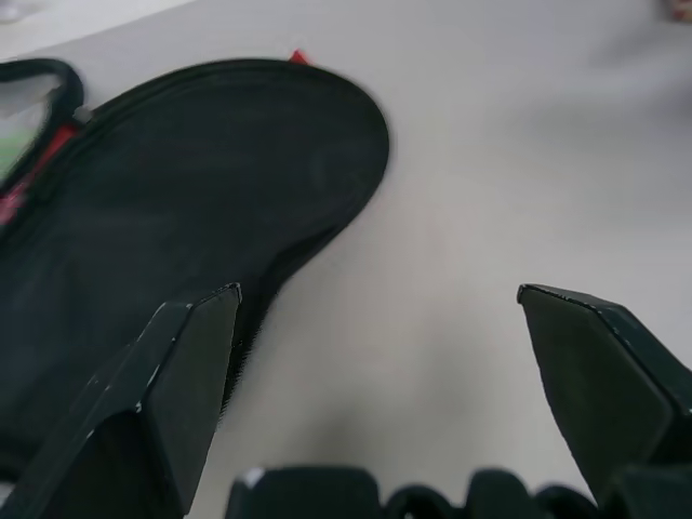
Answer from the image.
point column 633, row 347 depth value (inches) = 2.6
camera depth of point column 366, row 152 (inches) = 9.8
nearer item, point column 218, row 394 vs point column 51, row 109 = point column 218, row 394
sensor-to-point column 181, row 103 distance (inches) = 11.7
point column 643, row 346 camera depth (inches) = 2.6
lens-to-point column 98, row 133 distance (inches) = 11.3
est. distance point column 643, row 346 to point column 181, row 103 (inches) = 12.1
